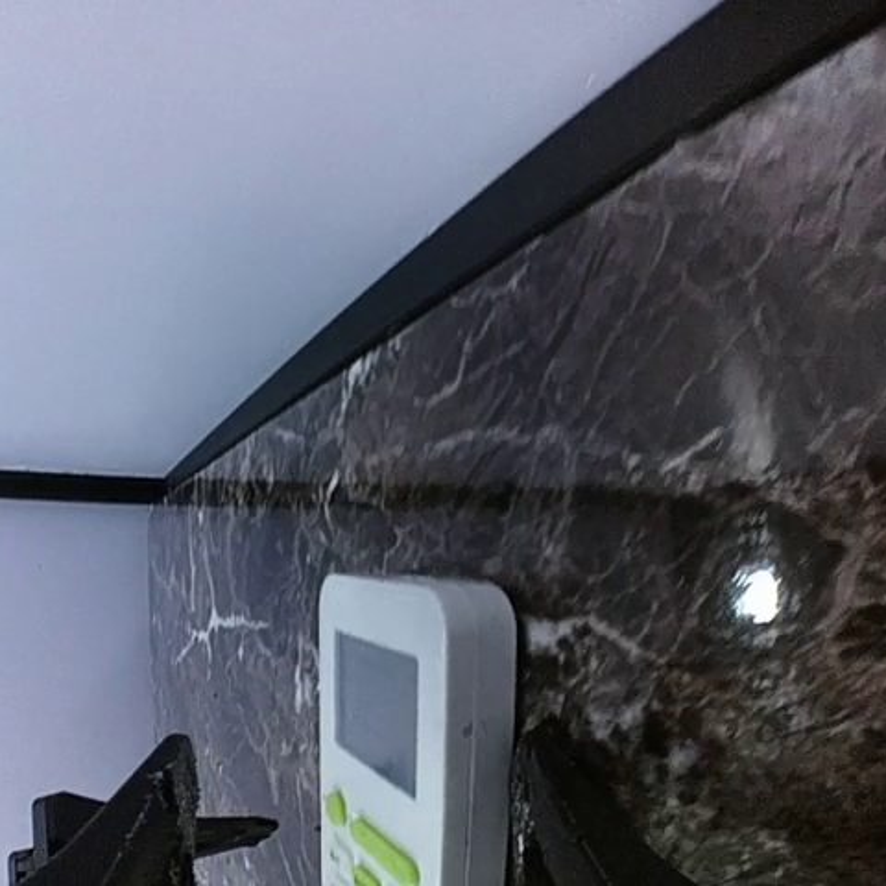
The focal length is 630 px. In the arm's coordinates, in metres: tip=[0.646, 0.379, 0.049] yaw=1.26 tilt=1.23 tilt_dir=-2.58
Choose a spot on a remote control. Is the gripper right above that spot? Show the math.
Remote control: at (418, 741)
Where the gripper would land: (413, 756)
Offset right in the image ≈ 0.001 m
Offset up in the image ≈ 0.003 m
Image right, in the arm's axes = (cos(yaw), sin(yaw)) = (cos(1.26), sin(1.26)) = (0.306, 0.952)
Image up, in the arm's axes = (-sin(yaw), cos(yaw)) = (-0.952, 0.306)
Move = offset right × image right + offset up × image up = 0.001 × (0.306, 0.952) + 0.003 × (-0.952, 0.306) = (-0.003, 0.002) m
Target = tip + move = (0.646, 0.379) + (-0.003, 0.002) = (0.643, 0.381) m
Distance to move = √((-0.003)² + 0.002²) = 0.004 m
Lined up (within 0.02 m)? 0.004 < 0.02, so yes
